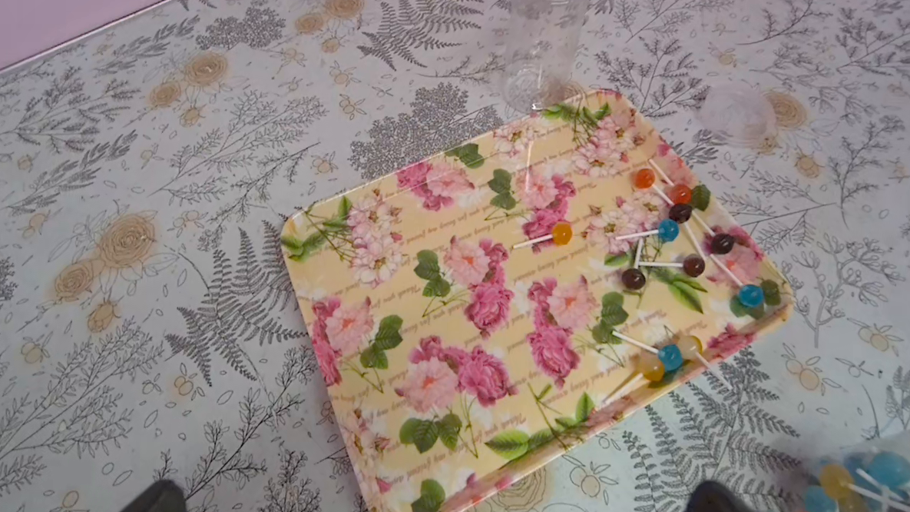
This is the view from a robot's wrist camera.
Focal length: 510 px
What's the approach-axis offset to the floral tray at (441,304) from the fingertips?
Only counting the approach direction, the floral tray is forward of the fingertip plane by 21.6 centimeters.

